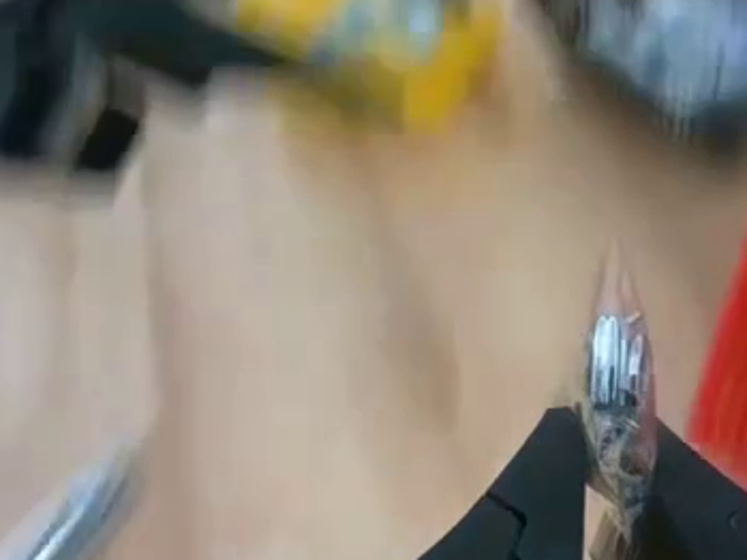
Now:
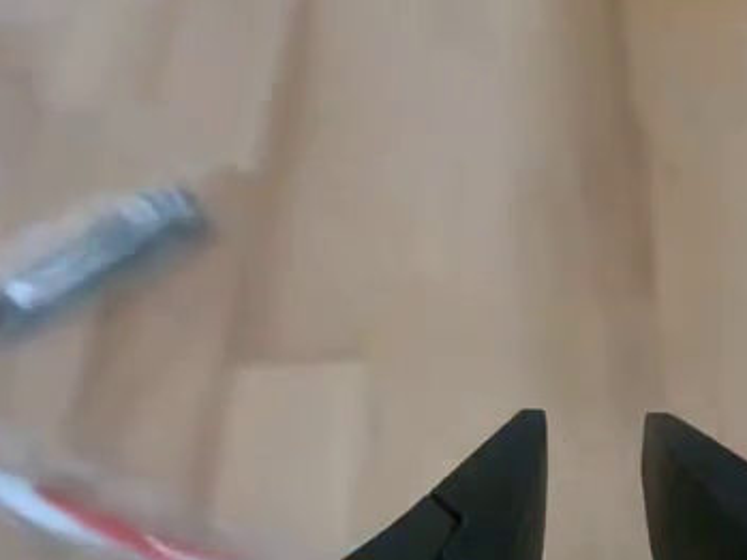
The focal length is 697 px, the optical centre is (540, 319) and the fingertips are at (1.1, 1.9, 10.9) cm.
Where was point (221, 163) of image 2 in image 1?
[138, 423]
